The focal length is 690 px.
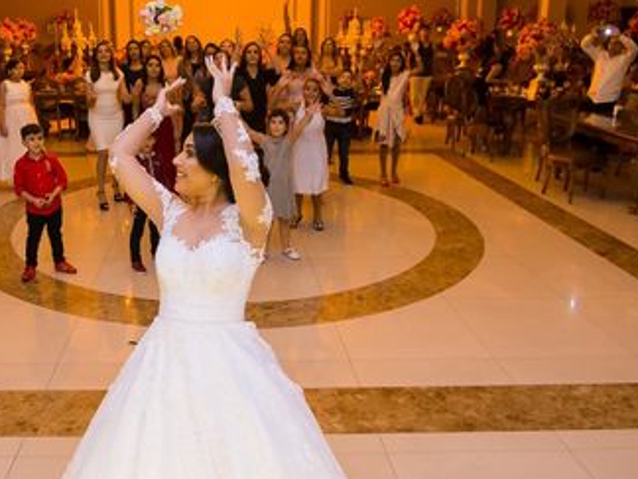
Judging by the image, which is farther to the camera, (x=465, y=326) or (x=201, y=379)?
(x=465, y=326)

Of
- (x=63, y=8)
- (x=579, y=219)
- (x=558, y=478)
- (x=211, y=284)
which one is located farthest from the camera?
(x=63, y=8)

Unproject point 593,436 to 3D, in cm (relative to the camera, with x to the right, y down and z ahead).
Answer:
(122, 88, 350)

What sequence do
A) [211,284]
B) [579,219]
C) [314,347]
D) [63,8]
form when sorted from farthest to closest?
[63,8] → [579,219] → [314,347] → [211,284]

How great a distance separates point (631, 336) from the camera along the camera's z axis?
457 centimetres

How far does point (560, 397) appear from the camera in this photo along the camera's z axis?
12.6 ft

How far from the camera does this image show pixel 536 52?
968 cm

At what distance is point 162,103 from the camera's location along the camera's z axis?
215 cm

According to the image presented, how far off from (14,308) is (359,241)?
2901 millimetres

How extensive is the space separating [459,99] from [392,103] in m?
2.62

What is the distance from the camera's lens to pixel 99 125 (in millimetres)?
6356

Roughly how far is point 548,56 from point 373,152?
255 cm

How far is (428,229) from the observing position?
6448 millimetres

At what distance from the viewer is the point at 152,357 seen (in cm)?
208

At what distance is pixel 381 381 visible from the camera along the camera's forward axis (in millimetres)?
3851

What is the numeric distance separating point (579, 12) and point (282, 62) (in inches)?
612

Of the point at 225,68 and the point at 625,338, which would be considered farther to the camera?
the point at 625,338

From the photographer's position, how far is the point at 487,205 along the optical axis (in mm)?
7249

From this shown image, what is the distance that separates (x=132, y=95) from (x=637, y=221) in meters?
4.83

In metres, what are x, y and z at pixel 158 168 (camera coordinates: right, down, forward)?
(-1.18, -0.52, 4.91)

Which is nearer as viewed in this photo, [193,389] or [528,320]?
[193,389]

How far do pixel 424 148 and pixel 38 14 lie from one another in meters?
10.7

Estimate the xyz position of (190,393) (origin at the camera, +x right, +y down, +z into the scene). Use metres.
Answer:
(-0.38, 0.44, 2.02)
